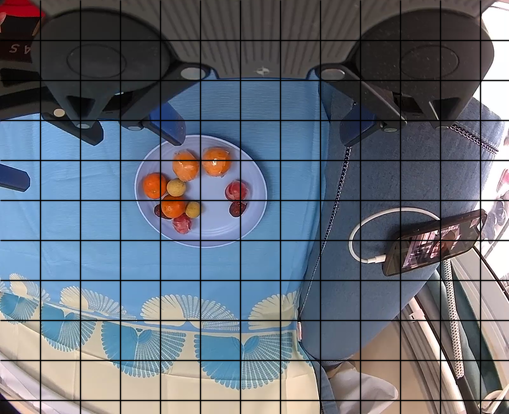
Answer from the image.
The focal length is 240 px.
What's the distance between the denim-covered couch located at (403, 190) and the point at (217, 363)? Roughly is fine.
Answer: Estimated: 59 centimetres.
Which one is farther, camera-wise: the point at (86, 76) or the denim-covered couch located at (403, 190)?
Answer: Farther: the denim-covered couch located at (403, 190)
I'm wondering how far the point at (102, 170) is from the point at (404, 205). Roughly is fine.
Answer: 42 centimetres or so.
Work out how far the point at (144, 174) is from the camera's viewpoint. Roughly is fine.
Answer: Depth: 31 centimetres.
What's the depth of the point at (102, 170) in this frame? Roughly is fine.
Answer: Its depth is about 31 centimetres.
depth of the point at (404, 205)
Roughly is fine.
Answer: The point at (404, 205) sits about 23 centimetres away.
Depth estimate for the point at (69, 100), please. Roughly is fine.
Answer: Its depth is about 6 centimetres.
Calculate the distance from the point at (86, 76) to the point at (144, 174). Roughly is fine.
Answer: Roughly 29 centimetres in a straight line.
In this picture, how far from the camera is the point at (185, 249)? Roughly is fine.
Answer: That's 43 centimetres.
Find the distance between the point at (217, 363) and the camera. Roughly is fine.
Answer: Looks like 51 centimetres.
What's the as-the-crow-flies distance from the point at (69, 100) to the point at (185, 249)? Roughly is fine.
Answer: The distance is about 40 centimetres.
